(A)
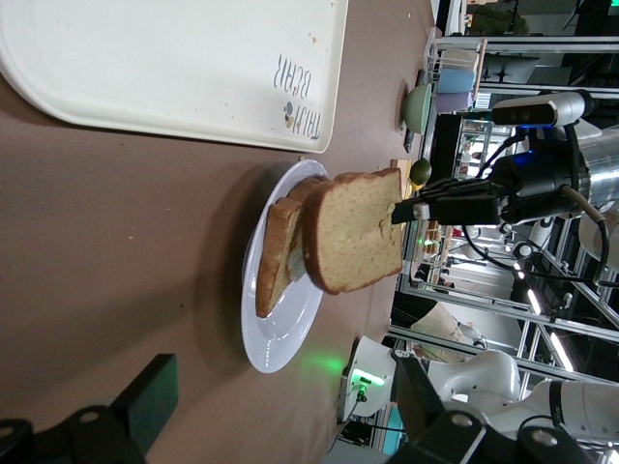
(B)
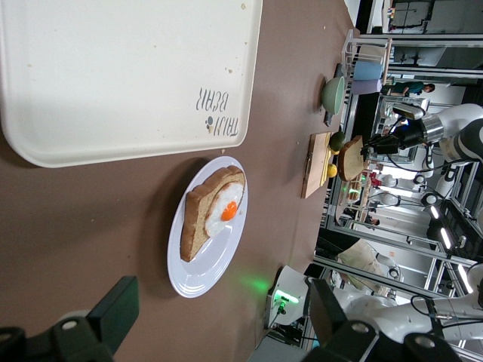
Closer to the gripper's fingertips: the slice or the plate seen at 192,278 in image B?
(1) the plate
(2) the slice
(2)
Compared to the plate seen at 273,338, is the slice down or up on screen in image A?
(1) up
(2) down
(1)
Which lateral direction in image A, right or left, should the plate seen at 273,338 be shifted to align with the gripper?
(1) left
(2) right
(2)
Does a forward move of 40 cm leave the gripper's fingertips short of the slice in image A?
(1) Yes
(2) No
(2)
